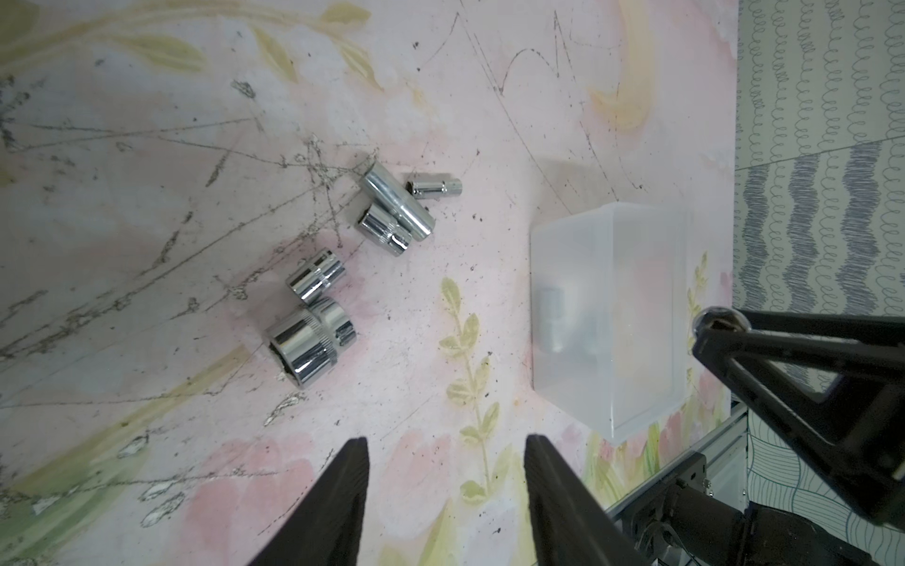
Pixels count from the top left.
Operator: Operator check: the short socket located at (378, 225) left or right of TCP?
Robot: My answer: left.
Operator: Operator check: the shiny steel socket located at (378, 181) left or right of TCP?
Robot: My answer: left.
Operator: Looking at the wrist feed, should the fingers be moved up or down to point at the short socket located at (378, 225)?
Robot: It's up.
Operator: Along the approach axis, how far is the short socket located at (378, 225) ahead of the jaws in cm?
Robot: 10.2 centimetres from the fingertips.
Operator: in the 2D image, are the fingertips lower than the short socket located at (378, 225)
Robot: Yes.
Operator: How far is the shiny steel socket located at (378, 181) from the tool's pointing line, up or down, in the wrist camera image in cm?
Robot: The shiny steel socket located at (378, 181) is 5.3 centimetres up.
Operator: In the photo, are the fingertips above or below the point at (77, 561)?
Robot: In the photo, the fingertips are above the point at (77, 561).
